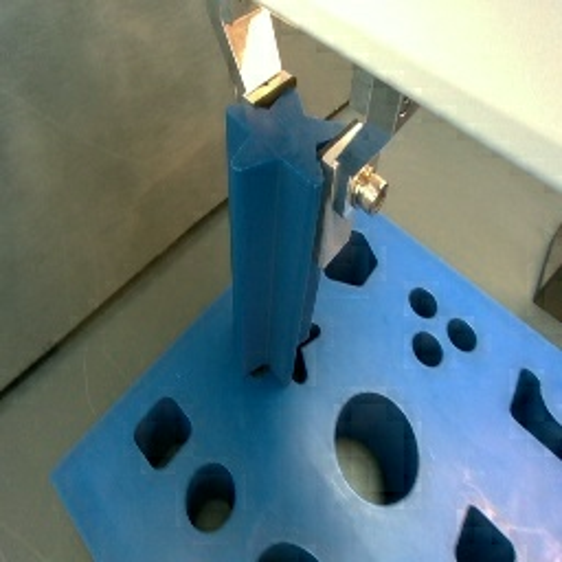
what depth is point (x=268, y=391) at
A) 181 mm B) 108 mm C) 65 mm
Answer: A) 181 mm
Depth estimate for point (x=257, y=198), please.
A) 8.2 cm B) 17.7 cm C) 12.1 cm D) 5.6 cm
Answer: C) 12.1 cm
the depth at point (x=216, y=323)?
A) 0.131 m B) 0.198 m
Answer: B) 0.198 m
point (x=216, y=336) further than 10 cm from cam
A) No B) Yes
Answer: B) Yes
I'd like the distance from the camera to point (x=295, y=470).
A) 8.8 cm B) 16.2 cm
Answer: B) 16.2 cm
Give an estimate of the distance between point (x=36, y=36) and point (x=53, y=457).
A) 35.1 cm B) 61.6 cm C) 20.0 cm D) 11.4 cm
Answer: C) 20.0 cm
